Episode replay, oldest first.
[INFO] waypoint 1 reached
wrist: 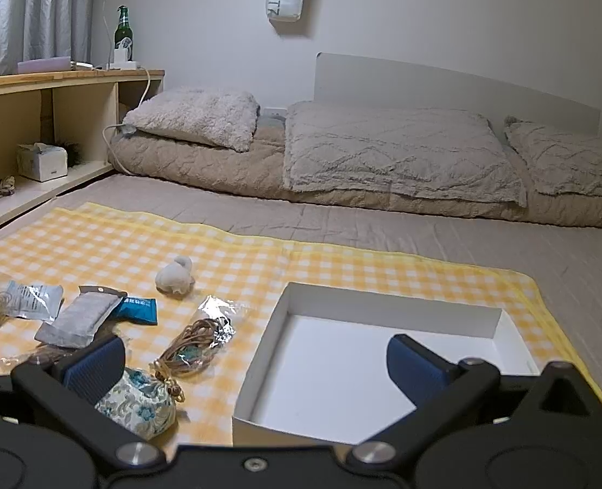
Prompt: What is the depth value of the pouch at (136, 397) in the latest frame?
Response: I'd say 32.2 cm.

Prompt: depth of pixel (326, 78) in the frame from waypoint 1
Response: About 131.5 cm from the camera.

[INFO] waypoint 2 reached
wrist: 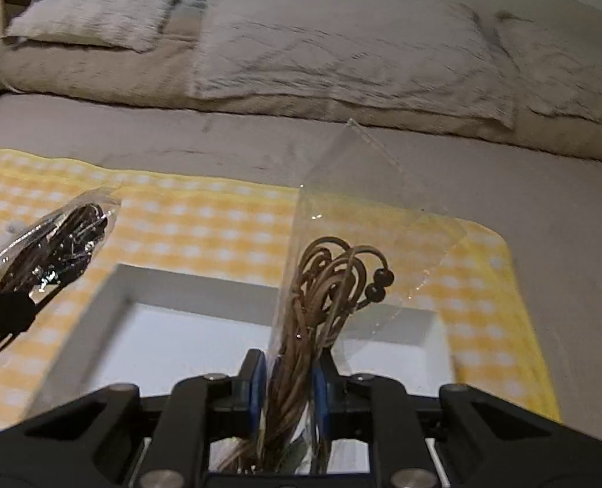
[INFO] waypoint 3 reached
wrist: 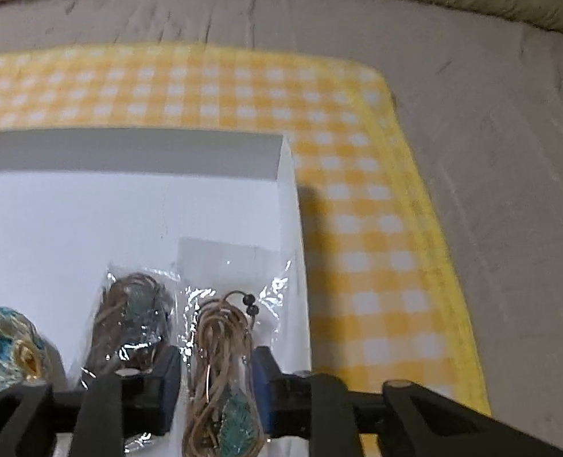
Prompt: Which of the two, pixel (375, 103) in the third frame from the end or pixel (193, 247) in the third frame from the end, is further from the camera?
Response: Pixel (375, 103) in the third frame from the end lies farther out.

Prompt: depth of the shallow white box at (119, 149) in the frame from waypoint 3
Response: 34.4 cm.

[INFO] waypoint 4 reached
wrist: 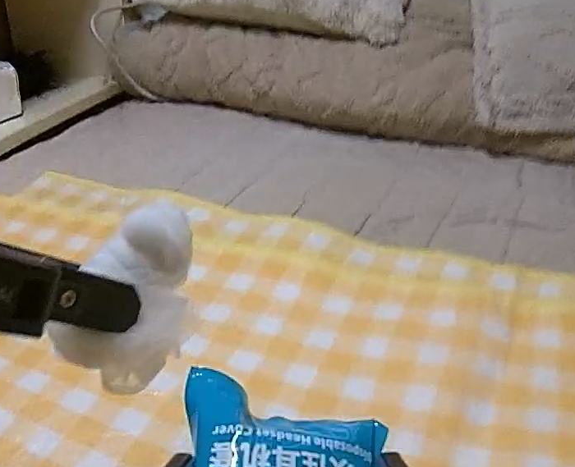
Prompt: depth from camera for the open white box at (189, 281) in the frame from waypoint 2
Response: About 39.6 cm from the camera.

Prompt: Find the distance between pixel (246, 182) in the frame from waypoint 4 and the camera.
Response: Pixel (246, 182) in the frame from waypoint 4 sits about 62.6 cm away.

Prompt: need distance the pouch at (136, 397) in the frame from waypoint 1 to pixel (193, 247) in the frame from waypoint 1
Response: roughly 44.2 cm

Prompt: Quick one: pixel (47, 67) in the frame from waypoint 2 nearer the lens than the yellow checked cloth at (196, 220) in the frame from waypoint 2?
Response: no

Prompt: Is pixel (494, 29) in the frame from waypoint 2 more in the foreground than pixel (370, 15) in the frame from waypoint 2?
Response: no

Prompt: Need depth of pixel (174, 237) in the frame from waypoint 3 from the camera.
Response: Somewhere near 32.1 cm.

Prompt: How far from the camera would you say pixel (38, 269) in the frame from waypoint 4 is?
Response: 12.8 cm.

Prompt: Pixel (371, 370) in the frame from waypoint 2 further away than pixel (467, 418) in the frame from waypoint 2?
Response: yes

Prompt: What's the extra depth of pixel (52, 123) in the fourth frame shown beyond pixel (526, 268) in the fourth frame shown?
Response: 29.4 cm more distance.

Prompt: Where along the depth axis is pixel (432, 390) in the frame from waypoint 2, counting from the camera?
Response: It's roughly 35.9 cm from the lens.

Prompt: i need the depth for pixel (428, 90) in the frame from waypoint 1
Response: Its depth is about 129.6 cm.

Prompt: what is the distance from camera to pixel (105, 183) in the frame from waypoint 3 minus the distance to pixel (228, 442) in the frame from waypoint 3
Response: That's about 13.4 cm.

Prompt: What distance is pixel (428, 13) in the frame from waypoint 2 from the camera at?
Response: The camera is 92.0 cm from pixel (428, 13) in the frame from waypoint 2.

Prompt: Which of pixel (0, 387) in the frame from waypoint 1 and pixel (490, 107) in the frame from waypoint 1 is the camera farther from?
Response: That would be pixel (490, 107) in the frame from waypoint 1.

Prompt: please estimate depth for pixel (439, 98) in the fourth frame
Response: 72.0 cm or so.

